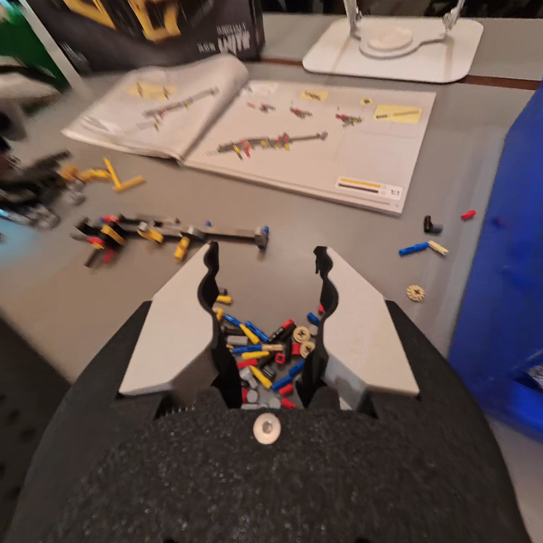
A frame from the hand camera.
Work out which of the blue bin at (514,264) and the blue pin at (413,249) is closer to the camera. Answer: the blue bin
